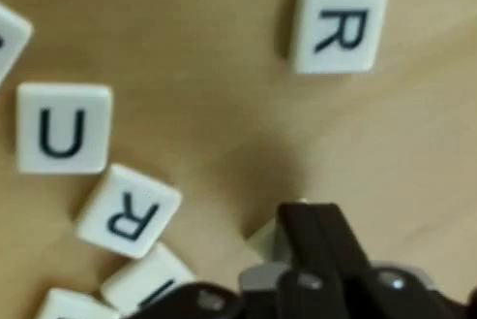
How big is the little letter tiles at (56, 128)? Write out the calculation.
Actual span: about 1.8 cm
Endpoints: (16, 128), (110, 128)
Span in pixels = 110 - 16 = 94 px
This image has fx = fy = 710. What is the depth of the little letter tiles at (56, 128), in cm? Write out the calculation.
Distance from the camera = focal length * actual span / span in pixels = 710 * 1.8 / 94 = 13.6 cm
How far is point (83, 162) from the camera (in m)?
0.146
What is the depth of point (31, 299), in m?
0.165
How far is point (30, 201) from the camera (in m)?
0.152
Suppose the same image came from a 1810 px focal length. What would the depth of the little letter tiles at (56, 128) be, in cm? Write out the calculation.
Distance from the camera = focal length * actual span / span in pixels = 1810 * 1.8 / 94 = 34.7 cm
